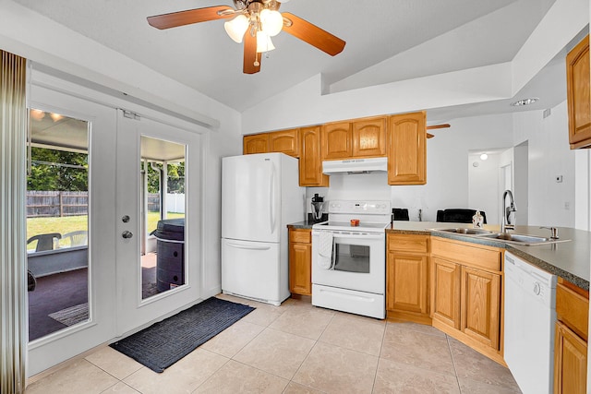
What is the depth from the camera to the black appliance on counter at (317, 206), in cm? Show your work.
Edge pixels: (316, 193), (319, 222)
True size across the line of sight ≈ 38.3 cm
Size in pixels = sqrt((319 - 316)^2 + (222 - 193)^2) = 29 px
Focal length ≈ 260 px
Depth = focal length * true size / size in pixels = 260 * 38.3 / 29 = 343.4 cm
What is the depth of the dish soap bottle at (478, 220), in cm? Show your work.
Edge pixels: (478, 210), (478, 228)
True size across the line of sight ≈ 16.5 cm
Size in pixels = 228 - 210 = 18 px
Depth = focal length * true size / size in pixels = 260 * 16.5 / 18 = 238.3 cm
